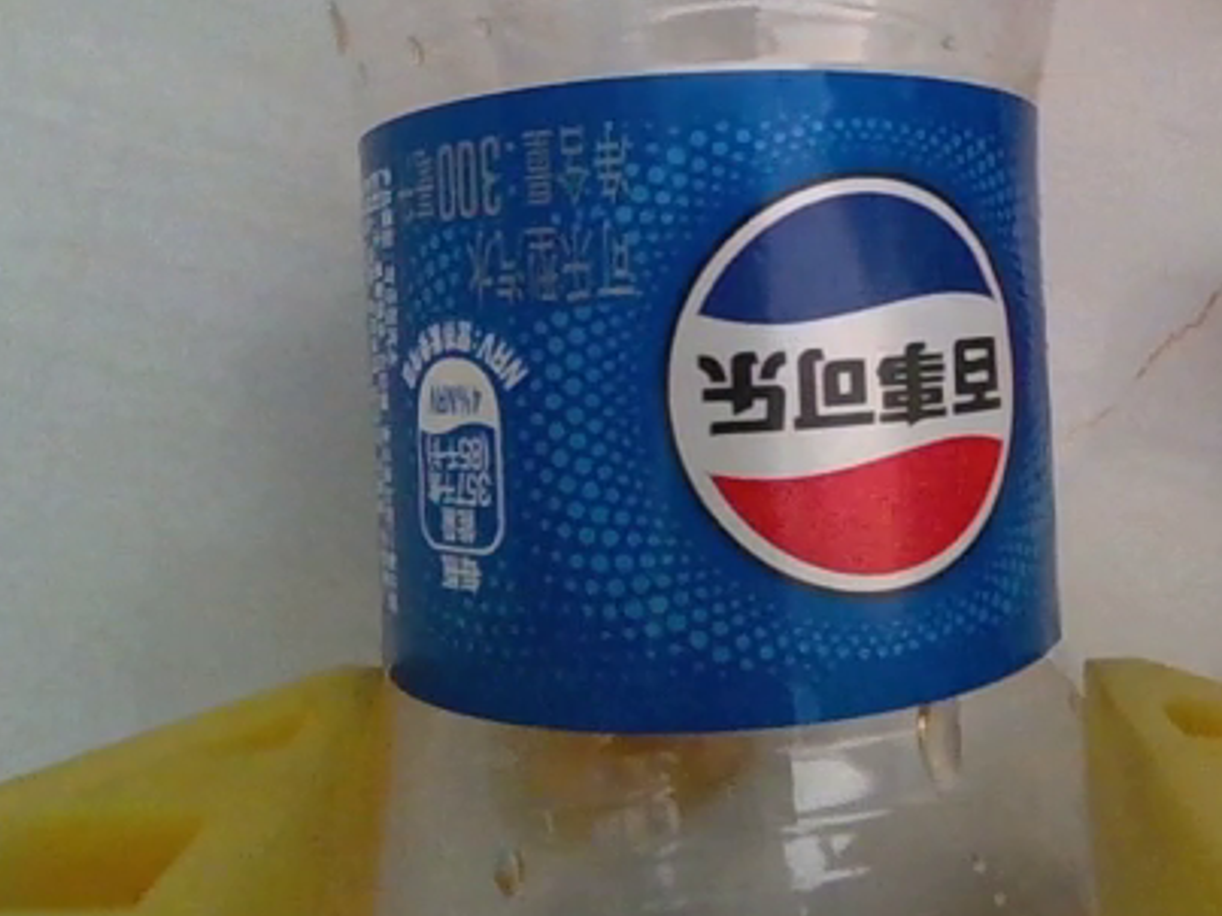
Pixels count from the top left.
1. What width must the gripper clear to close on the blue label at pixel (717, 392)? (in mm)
About 50 mm
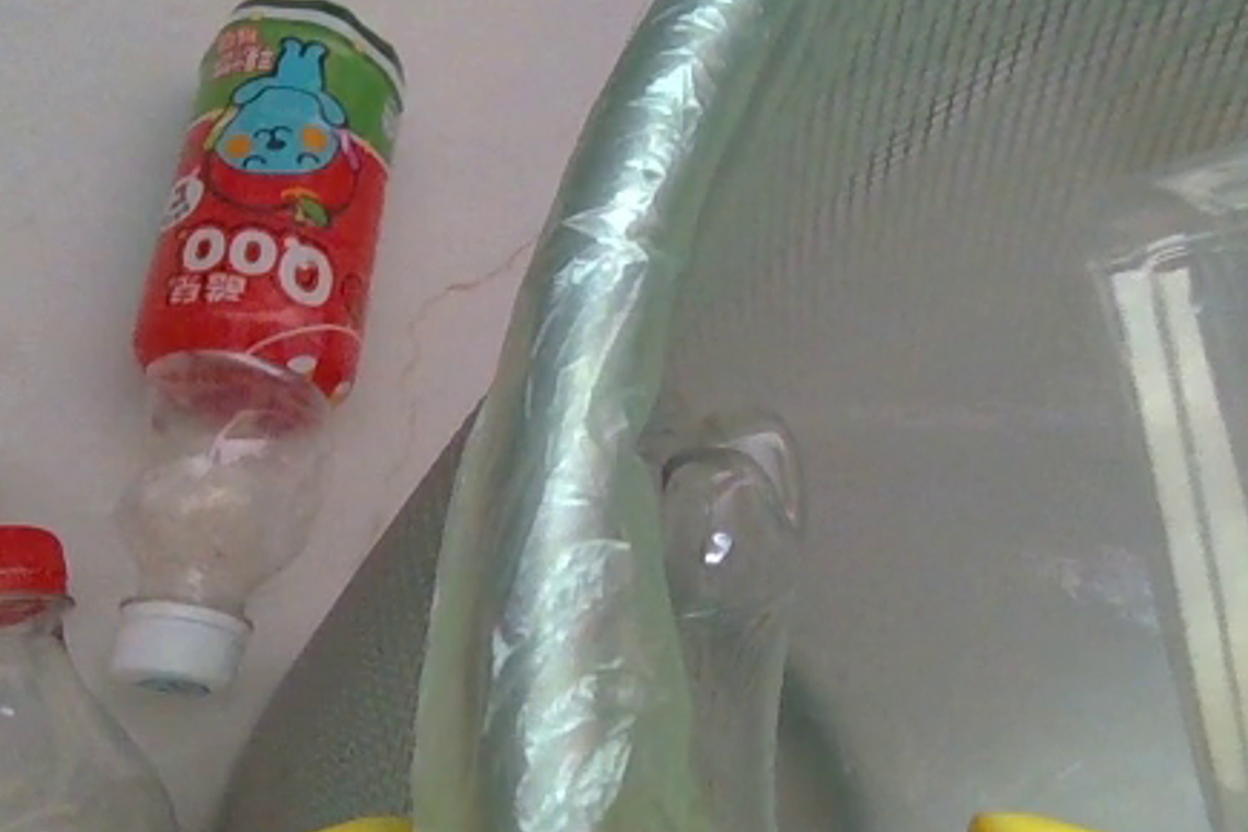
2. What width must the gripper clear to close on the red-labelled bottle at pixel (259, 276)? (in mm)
About 58 mm
